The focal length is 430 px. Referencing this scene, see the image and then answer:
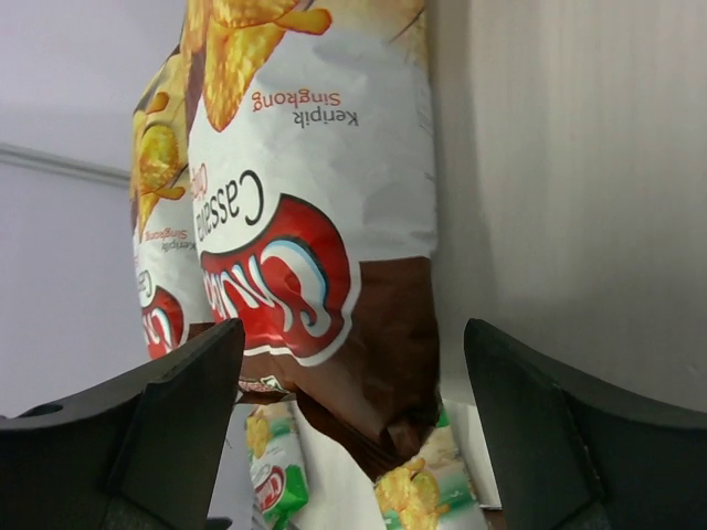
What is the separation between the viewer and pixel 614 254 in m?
0.112

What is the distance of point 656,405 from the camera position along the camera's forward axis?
7.3 centimetres

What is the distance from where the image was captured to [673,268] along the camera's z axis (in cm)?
10.2

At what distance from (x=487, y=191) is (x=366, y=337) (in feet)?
0.211

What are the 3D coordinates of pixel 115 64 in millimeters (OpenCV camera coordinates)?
(-337, -286, 595)

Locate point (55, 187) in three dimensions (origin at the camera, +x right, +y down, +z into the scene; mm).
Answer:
(-610, -167, 864)

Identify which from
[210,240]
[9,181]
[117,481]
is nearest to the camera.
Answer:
[117,481]

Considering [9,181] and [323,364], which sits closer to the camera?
[323,364]

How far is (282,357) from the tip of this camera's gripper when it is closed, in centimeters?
2.6

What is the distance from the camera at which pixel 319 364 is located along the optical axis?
13.5 centimetres

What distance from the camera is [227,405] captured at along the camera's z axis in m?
0.129

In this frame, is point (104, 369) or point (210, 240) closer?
point (210, 240)

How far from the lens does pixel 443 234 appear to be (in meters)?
0.162

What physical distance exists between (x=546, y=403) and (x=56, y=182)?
1.034 metres

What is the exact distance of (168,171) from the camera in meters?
0.275

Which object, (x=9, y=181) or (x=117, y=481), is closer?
(x=117, y=481)

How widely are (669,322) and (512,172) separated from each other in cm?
6.3

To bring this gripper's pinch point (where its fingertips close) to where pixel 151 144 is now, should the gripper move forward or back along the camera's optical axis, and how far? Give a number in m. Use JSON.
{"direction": "forward", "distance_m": 0.126}

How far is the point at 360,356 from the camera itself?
0.132 metres

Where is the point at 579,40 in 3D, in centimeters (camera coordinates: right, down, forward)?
(6.4, -6.6, 12.3)

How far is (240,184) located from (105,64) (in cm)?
59.8

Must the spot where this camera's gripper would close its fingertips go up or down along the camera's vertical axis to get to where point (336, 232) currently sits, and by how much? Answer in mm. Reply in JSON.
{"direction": "up", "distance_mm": 31}

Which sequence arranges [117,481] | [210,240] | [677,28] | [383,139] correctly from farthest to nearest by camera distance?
1. [210,240]
2. [383,139]
3. [677,28]
4. [117,481]

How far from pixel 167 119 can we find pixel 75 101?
55.2 centimetres

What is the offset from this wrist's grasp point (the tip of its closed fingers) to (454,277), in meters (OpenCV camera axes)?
(0.037, -0.016, 0.008)

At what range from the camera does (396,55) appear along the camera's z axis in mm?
145

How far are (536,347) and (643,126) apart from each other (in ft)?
0.217
